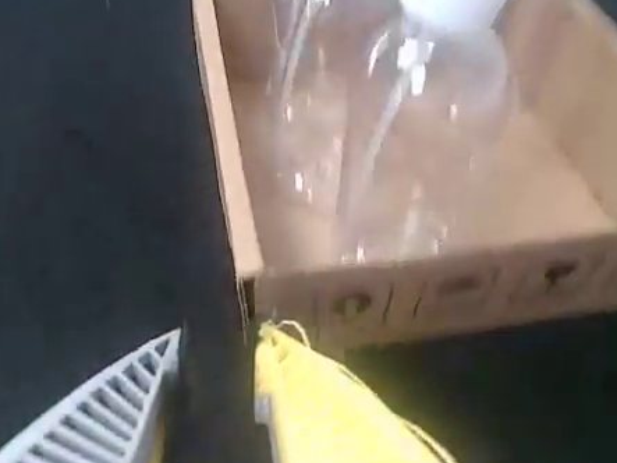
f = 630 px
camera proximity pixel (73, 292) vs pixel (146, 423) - Pixel (146, 423)
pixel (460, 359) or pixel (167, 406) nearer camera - Pixel (167, 406)
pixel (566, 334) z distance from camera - 22.4 cm
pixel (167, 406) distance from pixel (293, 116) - 16.0 cm
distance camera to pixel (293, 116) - 25.3 cm
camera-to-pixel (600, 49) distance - 25.4 cm
